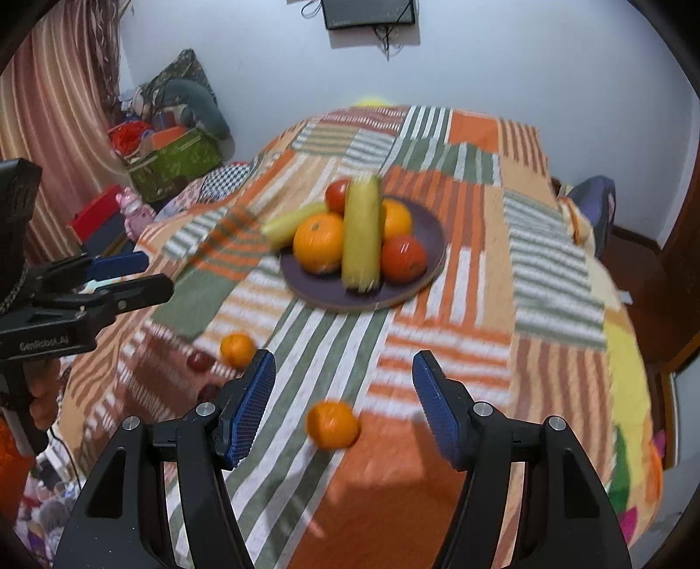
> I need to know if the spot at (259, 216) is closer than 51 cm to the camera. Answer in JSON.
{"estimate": true}
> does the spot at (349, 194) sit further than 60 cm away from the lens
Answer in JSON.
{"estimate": false}
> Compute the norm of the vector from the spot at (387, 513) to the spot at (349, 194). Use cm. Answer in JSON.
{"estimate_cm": 26.4}
